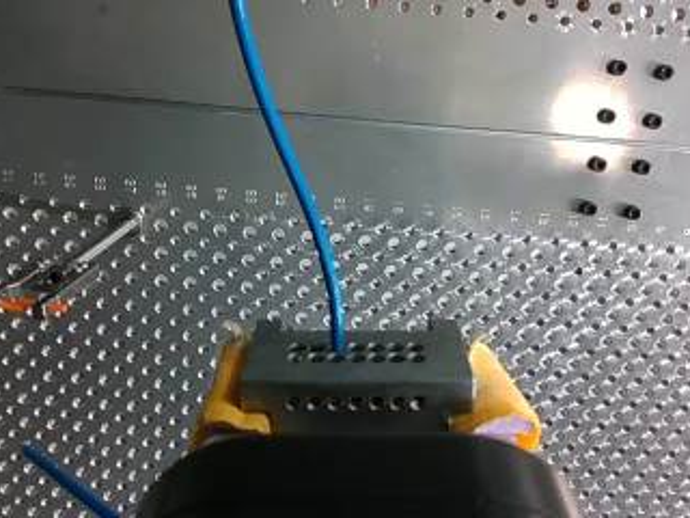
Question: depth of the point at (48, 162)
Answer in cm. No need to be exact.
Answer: 43 centimetres

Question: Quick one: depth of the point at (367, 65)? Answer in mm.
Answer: 414 millimetres

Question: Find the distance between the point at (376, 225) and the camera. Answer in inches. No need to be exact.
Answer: 17 inches

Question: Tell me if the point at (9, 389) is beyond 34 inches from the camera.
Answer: no

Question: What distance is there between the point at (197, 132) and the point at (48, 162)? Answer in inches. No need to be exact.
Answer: 4 inches

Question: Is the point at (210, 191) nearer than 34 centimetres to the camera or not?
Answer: no

